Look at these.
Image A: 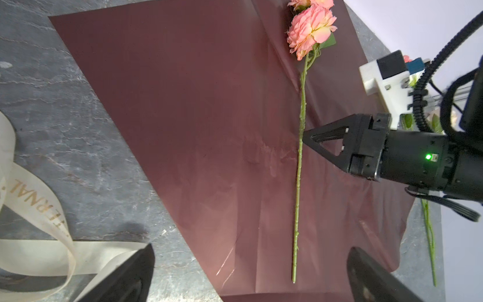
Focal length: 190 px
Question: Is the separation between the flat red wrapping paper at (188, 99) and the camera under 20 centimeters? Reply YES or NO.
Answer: NO.

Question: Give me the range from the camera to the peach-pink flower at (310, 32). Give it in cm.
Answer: 30 centimeters.

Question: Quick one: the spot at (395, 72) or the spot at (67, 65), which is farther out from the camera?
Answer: The spot at (395, 72).

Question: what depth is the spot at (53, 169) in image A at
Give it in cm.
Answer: 17 centimeters.

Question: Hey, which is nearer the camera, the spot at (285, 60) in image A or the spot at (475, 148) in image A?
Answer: The spot at (475, 148) in image A.

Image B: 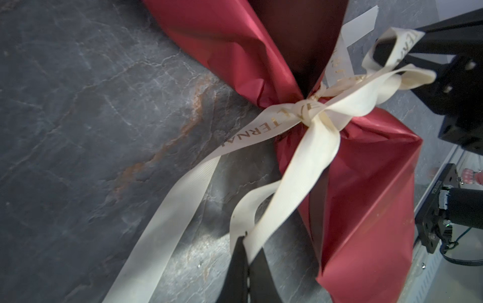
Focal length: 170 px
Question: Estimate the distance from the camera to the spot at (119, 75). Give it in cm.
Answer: 11 centimeters.

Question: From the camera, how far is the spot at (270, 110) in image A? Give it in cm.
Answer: 30 centimeters.

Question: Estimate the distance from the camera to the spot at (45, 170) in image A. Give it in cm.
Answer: 17 centimeters.

